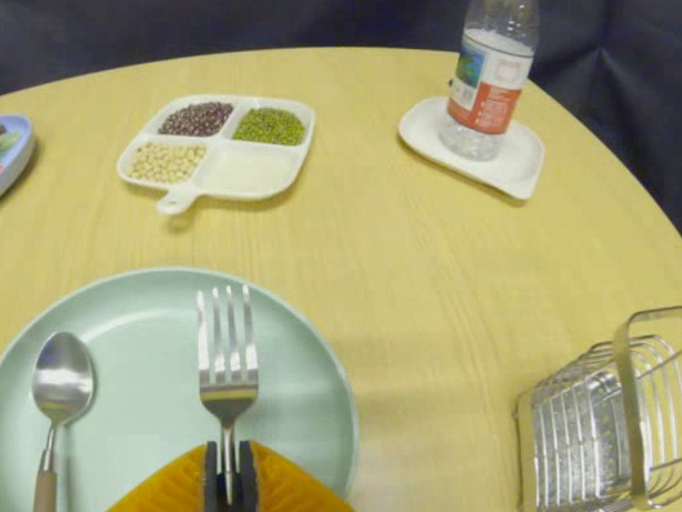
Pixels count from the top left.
i need the depth for the spoon at [57, 414]
Tell me briefly.
Roughly 6.7 inches from the viewpoint.
How far is it from the pale green plate at [141, 311] over to the spoon at [57, 414]? Tell me briefly.
They're about 3.5 inches apart.
i need the depth for the pale green plate at [141, 311]
Tell me briefly.
Its depth is about 9.0 inches.
is the point at [511, 50] further away than 20 inches from cam
Answer yes or no.
No
Tell me if the point at [74, 461] is farther away than the point at [494, 105]. Answer yes or no.
No
How far is the point at [271, 132] from me, looking through this camera? Tell me briefly.
14.7 inches, roughly.
